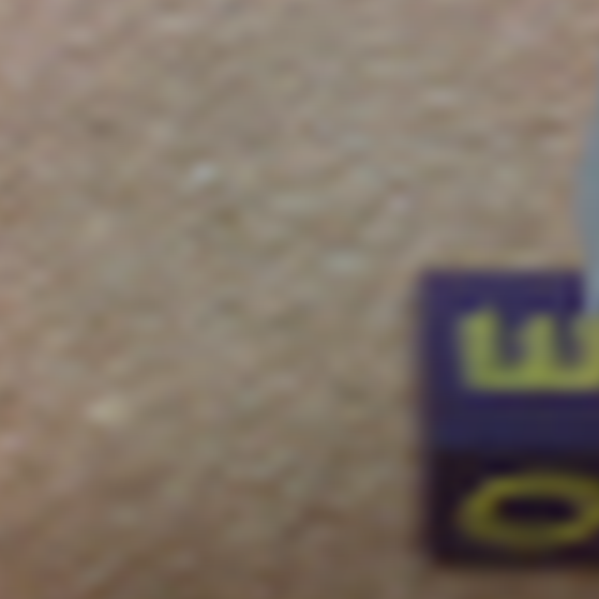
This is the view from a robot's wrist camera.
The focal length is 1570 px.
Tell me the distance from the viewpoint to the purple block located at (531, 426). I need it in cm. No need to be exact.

About 23 centimeters from the camera.

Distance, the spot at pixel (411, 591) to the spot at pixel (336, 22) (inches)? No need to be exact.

Approximately 5 inches.

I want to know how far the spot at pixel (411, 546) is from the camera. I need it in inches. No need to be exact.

The camera is 10 inches from the spot at pixel (411, 546).

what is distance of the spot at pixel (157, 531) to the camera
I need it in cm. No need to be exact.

I'd estimate 26 centimeters.

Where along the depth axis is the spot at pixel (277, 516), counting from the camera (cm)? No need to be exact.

Estimated at 26 centimeters.

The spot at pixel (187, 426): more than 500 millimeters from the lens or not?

no

